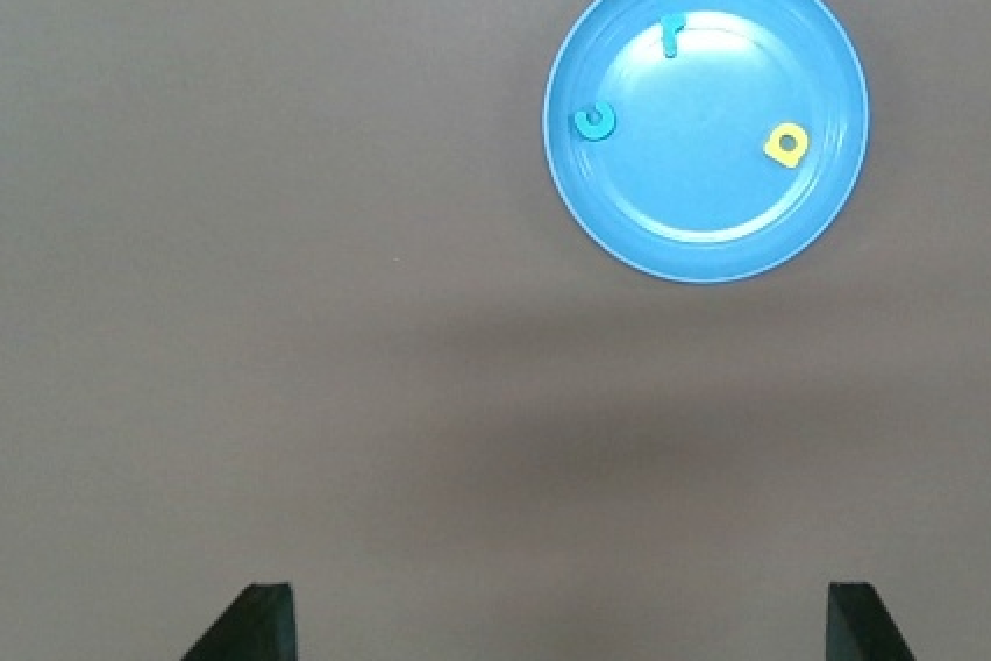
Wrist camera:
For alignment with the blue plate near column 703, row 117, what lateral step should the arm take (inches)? right by 2.4 inches
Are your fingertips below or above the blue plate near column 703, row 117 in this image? below
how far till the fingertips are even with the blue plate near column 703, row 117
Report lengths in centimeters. roughly 41.4 centimeters
